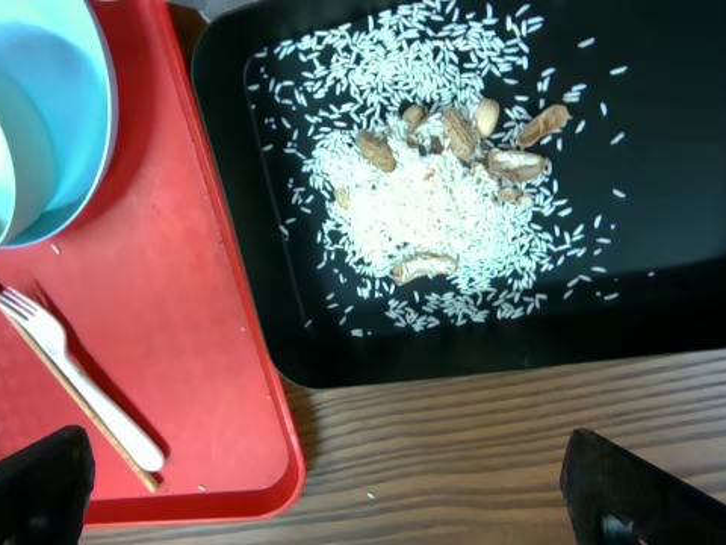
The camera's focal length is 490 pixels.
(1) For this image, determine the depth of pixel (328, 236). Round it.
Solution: The camera is separated from pixel (328, 236) by 27 centimetres.
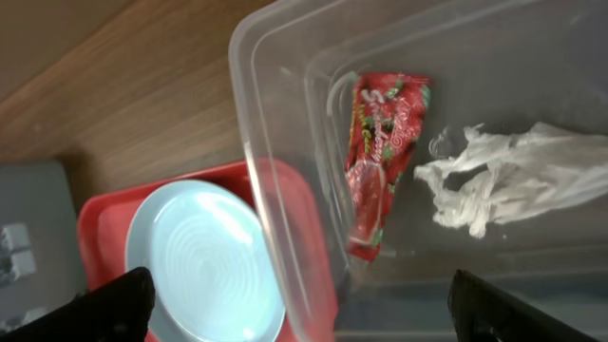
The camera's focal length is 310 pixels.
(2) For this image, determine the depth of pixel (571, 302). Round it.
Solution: The camera is separated from pixel (571, 302) by 20 centimetres.
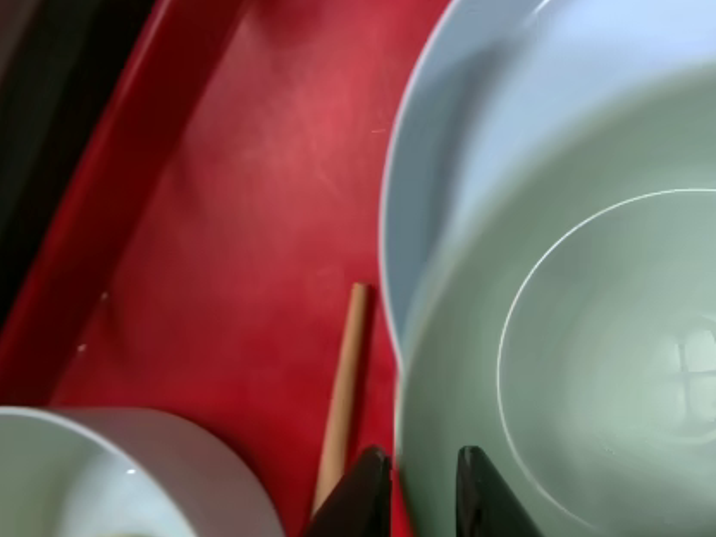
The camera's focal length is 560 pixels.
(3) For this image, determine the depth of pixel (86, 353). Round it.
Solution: The camera is separated from pixel (86, 353) by 19 centimetres.
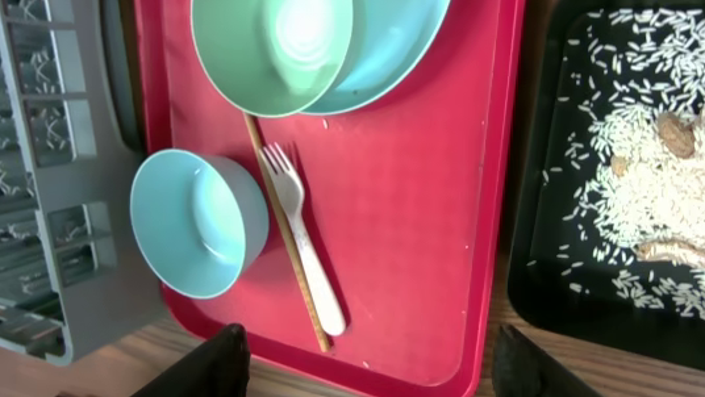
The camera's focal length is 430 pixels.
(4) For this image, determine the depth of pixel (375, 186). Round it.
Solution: The camera is separated from pixel (375, 186) by 31 centimetres.
